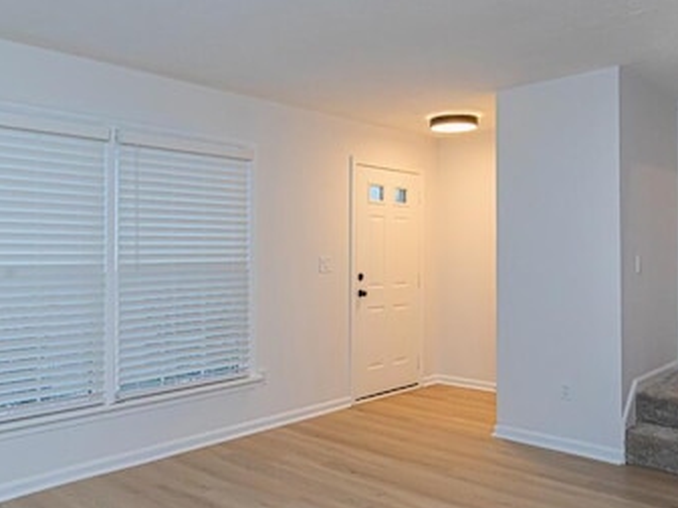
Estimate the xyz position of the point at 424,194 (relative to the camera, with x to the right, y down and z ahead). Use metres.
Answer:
(0.86, -0.59, 6.15)

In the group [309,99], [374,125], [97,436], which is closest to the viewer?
[97,436]

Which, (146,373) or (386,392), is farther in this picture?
(386,392)

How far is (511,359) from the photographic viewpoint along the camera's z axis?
4448 millimetres

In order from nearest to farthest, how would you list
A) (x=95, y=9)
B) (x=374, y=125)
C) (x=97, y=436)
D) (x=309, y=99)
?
(x=95, y=9)
(x=97, y=436)
(x=309, y=99)
(x=374, y=125)

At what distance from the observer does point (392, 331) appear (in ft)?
19.4

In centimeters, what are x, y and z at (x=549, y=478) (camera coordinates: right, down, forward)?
(126, 134, 366)

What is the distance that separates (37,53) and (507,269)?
329 cm

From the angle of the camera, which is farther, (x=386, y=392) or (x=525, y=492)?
(x=386, y=392)

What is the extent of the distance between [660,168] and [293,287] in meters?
2.95

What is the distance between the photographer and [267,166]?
4.85 meters

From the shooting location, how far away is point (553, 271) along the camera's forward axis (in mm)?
4208

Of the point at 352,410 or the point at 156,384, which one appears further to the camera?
the point at 352,410

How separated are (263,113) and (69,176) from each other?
153 cm

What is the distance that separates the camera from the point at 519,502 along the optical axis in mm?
3321

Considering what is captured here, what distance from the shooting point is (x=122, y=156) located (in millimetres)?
4074

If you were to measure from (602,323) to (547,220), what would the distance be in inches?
30.8

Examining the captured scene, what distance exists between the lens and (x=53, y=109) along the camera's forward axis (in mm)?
3783

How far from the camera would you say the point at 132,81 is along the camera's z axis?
4.12 meters

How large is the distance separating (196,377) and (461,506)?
2.05 m

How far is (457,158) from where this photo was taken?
6125 millimetres

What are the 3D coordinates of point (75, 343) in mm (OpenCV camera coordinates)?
(-1568, 538, 3891)

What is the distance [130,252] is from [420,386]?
3253 mm
